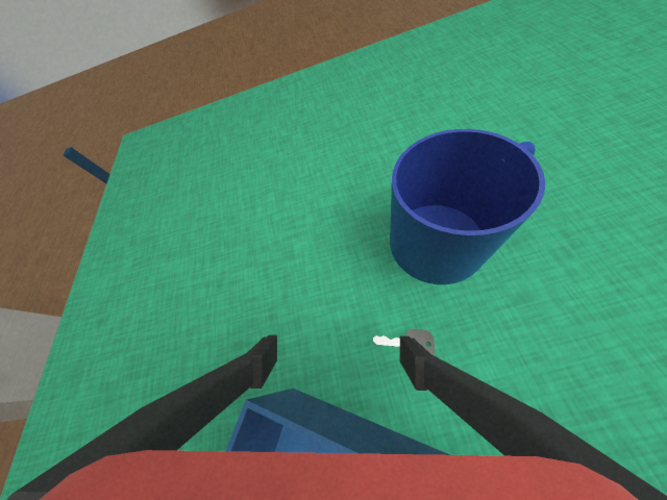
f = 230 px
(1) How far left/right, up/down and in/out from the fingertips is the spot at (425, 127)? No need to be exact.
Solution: 116 millimetres to the right, then 230 millimetres up, then 149 millimetres forward
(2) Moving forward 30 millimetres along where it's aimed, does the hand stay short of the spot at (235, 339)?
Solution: Yes
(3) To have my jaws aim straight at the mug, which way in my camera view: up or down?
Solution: Up
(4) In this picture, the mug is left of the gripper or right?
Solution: Right
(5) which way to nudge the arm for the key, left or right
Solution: Right
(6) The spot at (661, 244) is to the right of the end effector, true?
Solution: Yes
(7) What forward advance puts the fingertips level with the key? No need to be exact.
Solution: 42 millimetres
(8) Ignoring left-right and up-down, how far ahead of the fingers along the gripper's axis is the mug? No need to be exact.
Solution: 71 millimetres
